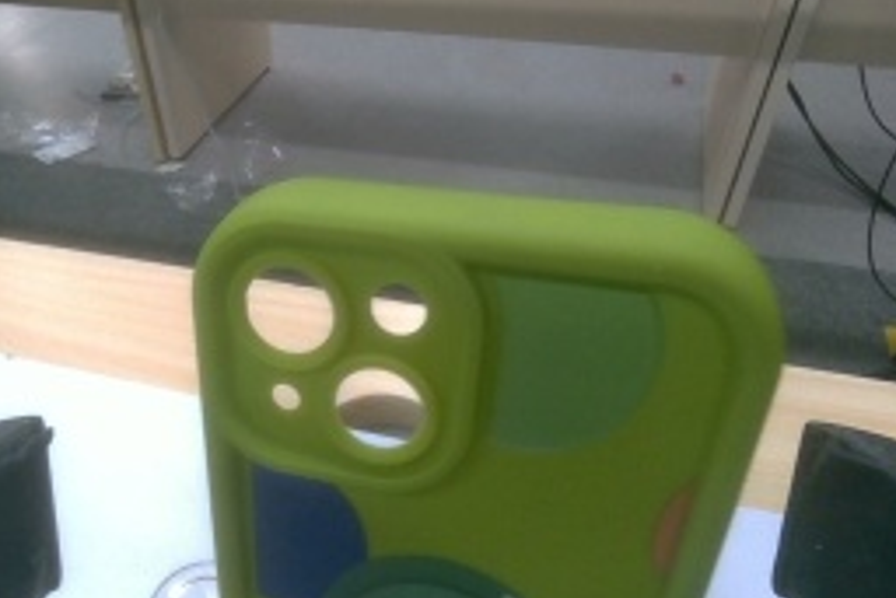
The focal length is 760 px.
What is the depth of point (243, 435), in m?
0.115
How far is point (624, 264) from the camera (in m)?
0.090
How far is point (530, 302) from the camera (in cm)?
9.5
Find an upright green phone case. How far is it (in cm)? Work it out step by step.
Location: (477, 498)
Opposite edges: (211, 494), (736, 494)
Apparent size = 736 - 211 = 525 px
Physical size ≈ 7.6 cm
Distance from the camera = focal length · physical size / apparent size = 760 · 7.6 / 525 = 11.0 cm
